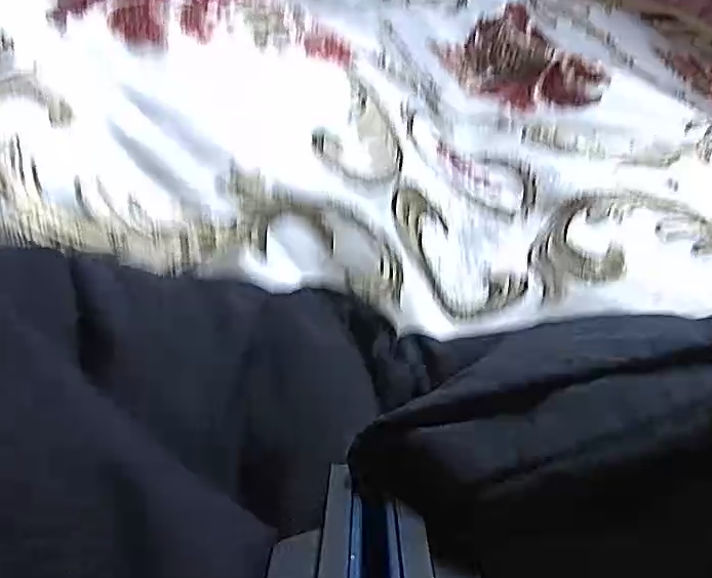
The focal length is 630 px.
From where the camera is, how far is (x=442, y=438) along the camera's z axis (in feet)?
0.364

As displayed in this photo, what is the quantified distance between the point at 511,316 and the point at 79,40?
0.204 meters

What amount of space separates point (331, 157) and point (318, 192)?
0.021m

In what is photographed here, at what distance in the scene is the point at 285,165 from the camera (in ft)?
0.745

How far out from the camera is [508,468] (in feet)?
0.347

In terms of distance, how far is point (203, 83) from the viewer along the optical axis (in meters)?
0.231

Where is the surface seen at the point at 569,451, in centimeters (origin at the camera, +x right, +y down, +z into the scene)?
(3.8, 2.8, 10.5)

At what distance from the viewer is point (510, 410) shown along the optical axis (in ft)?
0.371

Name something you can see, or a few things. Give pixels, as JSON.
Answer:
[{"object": "large black garment", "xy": [49, 471]}]

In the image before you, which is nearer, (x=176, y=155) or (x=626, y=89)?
(x=176, y=155)

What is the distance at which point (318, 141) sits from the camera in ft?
0.796

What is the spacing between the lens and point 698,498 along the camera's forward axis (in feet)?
0.355

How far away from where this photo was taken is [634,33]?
59.0 centimetres

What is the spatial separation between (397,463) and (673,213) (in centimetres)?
20.8

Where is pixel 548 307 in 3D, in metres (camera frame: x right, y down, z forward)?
(0.076, 0.007, 0.242)

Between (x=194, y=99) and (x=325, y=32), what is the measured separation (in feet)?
0.344

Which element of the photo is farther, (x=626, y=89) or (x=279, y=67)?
(x=626, y=89)

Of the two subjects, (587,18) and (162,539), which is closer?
(162,539)
